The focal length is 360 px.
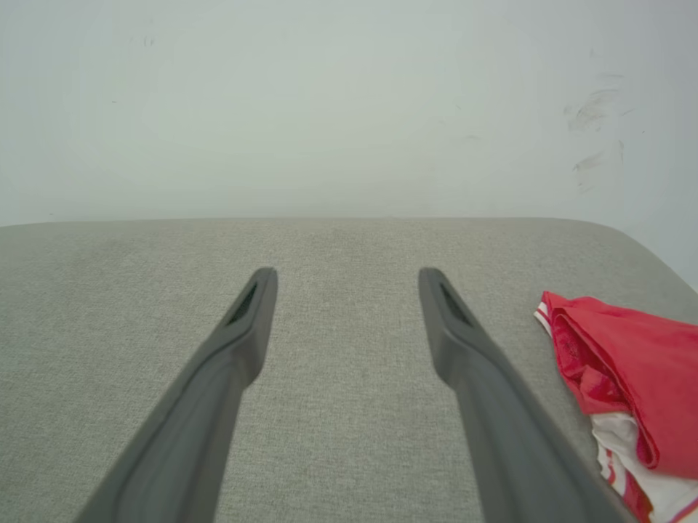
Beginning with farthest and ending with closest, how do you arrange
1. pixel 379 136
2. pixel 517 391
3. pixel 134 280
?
pixel 379 136
pixel 134 280
pixel 517 391

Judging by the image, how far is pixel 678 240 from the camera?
68.3cm

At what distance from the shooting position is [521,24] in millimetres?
526

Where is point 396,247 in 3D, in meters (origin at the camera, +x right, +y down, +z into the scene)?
(0.058, -0.019, 0.438)

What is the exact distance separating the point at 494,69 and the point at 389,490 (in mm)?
602

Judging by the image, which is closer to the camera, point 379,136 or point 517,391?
point 517,391

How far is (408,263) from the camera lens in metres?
0.407

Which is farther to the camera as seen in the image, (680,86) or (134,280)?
(680,86)

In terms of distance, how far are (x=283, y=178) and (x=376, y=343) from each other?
475 millimetres

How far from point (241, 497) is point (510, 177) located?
64.0 cm

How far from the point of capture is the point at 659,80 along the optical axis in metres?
0.545

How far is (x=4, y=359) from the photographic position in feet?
1.014

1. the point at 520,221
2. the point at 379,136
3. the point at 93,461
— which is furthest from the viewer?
the point at 379,136

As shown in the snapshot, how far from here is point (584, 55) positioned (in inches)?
21.18

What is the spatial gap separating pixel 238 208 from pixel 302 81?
0.930 ft

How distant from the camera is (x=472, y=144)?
62.5cm

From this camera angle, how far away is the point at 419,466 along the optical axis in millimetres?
228

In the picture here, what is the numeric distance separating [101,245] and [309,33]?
0.453 m

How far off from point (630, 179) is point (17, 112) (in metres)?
1.185

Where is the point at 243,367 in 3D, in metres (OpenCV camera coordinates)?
(-0.024, 0.024, 0.079)

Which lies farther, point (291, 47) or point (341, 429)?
point (291, 47)

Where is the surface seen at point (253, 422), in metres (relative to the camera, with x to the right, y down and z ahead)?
(-0.069, 0.116, 0.254)

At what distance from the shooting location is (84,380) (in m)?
0.286
